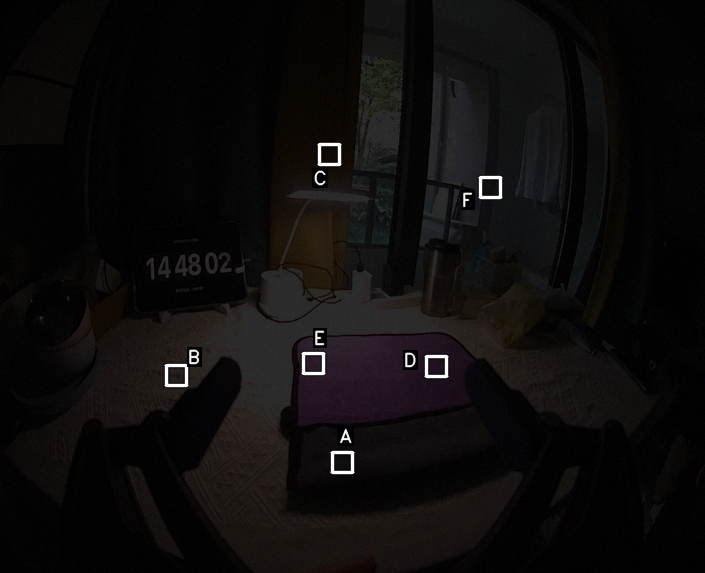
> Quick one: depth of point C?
51.3 cm.
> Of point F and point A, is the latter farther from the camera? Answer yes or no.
No.
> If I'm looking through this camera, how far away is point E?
39.7 cm.
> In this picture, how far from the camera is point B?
31.6 cm.
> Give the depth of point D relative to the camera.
40.6 cm.
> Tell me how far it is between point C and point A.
53.2 cm.
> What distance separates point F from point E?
243.5 cm.
